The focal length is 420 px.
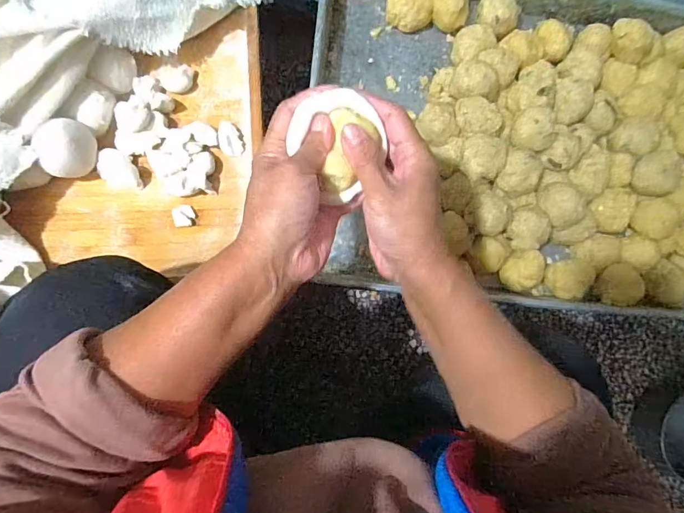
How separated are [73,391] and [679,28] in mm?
743

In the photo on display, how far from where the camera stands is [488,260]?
45.3 cm

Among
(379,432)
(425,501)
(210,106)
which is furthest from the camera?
(379,432)

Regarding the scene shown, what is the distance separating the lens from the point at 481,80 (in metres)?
0.469

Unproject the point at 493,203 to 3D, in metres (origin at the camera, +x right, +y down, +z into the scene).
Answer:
(0.162, -0.057, 0.452)

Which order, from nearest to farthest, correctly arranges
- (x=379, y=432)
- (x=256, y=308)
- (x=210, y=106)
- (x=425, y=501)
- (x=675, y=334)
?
(x=425, y=501) < (x=256, y=308) < (x=210, y=106) < (x=379, y=432) < (x=675, y=334)

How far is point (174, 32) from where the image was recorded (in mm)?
460

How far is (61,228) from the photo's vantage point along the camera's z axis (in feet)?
1.494

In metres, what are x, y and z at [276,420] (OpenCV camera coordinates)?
(-0.111, 0.277, 0.704)

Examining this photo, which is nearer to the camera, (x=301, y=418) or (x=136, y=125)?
(x=136, y=125)

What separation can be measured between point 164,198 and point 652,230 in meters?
0.554

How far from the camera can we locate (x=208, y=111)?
49.2 centimetres

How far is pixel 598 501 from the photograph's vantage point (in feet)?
0.838

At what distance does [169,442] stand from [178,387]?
3.5cm

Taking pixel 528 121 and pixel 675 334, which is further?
pixel 675 334

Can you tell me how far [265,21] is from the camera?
0.652 m

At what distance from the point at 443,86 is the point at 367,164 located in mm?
268

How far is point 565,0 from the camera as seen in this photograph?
52.5 centimetres

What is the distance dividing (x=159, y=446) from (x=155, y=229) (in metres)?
0.273

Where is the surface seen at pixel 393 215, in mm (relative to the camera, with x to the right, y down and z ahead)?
(35, -27, 287)

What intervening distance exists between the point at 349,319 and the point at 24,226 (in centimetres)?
47.1

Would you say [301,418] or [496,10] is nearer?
[496,10]

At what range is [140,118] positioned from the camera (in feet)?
1.491
